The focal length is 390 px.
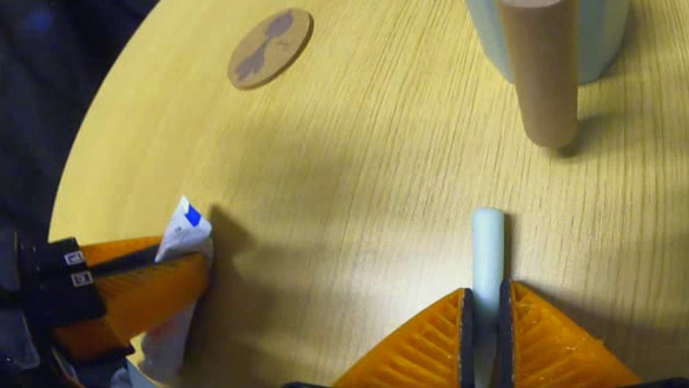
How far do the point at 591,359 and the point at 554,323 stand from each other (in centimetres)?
2.3

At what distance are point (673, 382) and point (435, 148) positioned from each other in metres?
0.16

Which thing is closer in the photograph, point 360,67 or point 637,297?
point 637,297

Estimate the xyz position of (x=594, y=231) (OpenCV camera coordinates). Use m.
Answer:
(0.101, 0.022, 0.131)

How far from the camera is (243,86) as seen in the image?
0.937ft

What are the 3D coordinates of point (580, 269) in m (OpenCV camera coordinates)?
(0.093, 0.039, 0.131)

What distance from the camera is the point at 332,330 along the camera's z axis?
188 millimetres

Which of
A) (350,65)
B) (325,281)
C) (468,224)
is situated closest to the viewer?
(468,224)

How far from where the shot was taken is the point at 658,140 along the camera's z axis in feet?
0.40

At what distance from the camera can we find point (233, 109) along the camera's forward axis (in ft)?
0.94

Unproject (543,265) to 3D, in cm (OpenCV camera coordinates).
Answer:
(8.0, 3.7, 14.1)

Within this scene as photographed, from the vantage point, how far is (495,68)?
0.587 ft

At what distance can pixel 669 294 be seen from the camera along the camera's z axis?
0.349 feet

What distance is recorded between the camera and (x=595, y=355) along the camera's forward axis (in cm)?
8.2

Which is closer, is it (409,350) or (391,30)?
(409,350)

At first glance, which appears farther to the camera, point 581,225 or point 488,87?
point 488,87

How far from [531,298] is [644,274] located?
5.2 centimetres

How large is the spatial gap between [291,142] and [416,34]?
0.11 metres

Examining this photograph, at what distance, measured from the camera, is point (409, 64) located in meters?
0.21

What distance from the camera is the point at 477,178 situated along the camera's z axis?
6.60 inches

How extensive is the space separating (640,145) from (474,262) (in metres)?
0.10

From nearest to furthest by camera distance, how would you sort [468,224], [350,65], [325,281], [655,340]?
[655,340]
[468,224]
[325,281]
[350,65]

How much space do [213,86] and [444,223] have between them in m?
0.26
